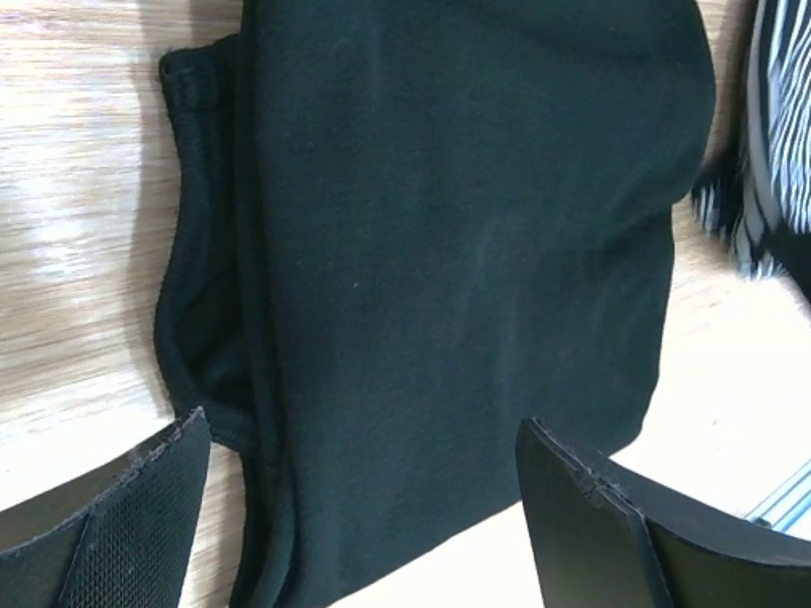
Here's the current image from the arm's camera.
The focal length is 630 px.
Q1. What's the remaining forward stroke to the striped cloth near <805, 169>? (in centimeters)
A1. Around 21.6 cm to go.

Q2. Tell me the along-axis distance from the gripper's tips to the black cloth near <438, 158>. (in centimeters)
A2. About 7.8 cm along the axis.

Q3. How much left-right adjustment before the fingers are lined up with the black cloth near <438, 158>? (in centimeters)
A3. About 2.1 cm to the right.

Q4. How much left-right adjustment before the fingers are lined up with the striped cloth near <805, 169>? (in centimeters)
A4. Approximately 24.2 cm to the right.

